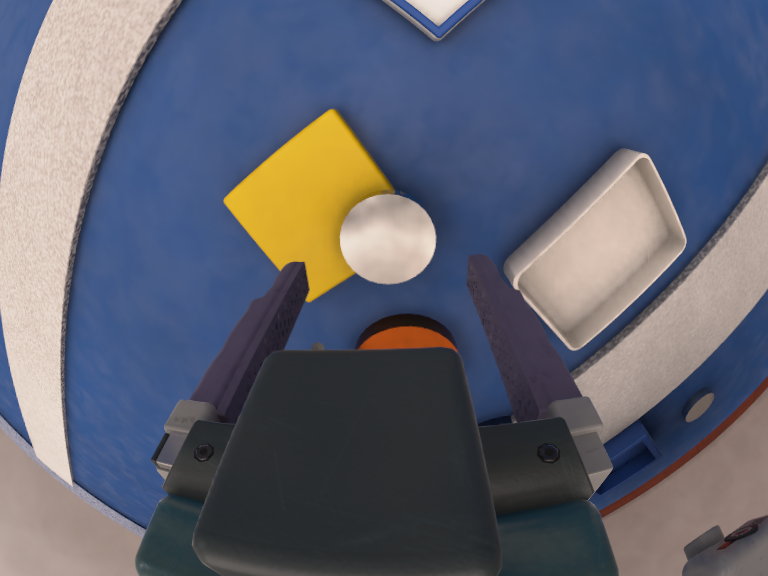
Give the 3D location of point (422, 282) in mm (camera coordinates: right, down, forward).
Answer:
(29, -4, 253)

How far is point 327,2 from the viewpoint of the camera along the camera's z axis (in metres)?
0.159

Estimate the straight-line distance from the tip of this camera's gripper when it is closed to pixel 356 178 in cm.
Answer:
7.3

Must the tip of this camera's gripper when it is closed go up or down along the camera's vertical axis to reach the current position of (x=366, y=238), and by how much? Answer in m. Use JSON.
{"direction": "up", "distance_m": 0.023}

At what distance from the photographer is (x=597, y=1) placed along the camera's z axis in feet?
0.467

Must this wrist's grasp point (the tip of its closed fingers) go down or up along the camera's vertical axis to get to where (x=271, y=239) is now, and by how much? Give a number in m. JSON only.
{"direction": "up", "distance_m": 0.026}

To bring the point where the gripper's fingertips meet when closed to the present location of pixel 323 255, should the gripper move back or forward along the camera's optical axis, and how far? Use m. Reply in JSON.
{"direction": "forward", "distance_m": 0.060}

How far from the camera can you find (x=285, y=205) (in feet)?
0.696

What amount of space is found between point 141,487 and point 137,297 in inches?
21.72

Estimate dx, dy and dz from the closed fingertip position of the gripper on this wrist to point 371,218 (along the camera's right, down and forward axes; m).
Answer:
(-0.009, -0.034, 0.033)

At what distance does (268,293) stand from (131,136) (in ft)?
0.671

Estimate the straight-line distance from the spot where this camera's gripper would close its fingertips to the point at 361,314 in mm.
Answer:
105

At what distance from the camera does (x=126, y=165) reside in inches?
8.18

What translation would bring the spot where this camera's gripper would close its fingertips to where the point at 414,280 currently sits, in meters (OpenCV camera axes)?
(0.022, 0.002, 0.083)

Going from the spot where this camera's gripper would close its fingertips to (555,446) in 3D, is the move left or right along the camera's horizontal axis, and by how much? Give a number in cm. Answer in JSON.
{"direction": "right", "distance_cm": 3.1}

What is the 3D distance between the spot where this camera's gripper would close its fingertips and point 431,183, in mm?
85

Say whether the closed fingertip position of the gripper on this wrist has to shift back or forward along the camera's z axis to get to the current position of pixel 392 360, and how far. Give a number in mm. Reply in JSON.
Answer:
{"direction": "back", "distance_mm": 121}

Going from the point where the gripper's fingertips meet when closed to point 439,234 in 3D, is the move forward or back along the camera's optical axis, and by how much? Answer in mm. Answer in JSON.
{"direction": "forward", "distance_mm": 66}

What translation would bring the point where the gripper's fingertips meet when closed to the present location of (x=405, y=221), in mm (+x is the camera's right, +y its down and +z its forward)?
(12, -33, 33)

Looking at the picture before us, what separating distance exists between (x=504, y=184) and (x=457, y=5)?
0.409 ft
